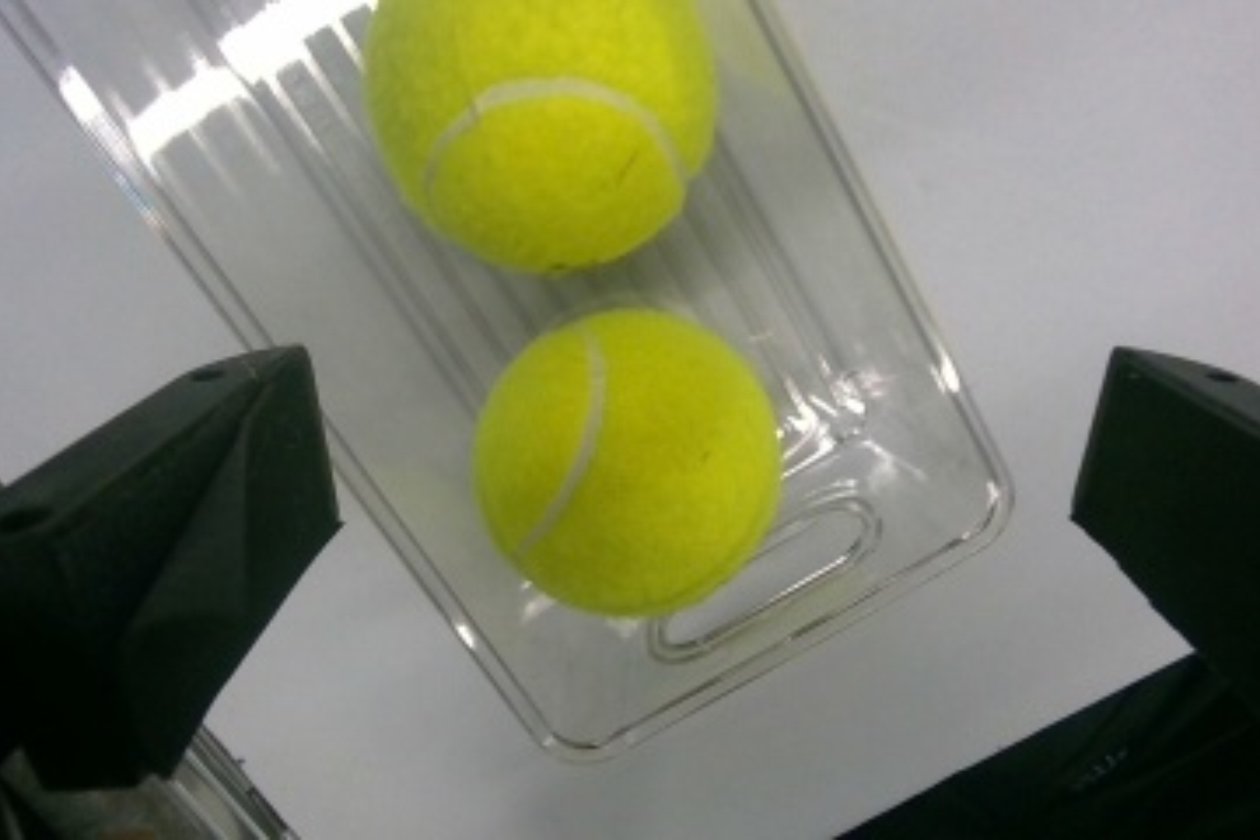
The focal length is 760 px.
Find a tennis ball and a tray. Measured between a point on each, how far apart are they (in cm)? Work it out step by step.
Tennis ball: pixel (628, 449), depth ≈ 13.8 cm
Tray: pixel (211, 85), depth ≈ 17.8 cm
Offset across the image ≈ 13.1 cm
Depth offset = 17.8 − 13.8 = 4.0 cm
Distance = √(offset across the image² + depth offset²) = √(13.1² + 4.0²) = 13.7 cm
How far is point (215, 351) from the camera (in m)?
0.192
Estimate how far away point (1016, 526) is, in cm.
22.0
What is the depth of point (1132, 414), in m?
0.085
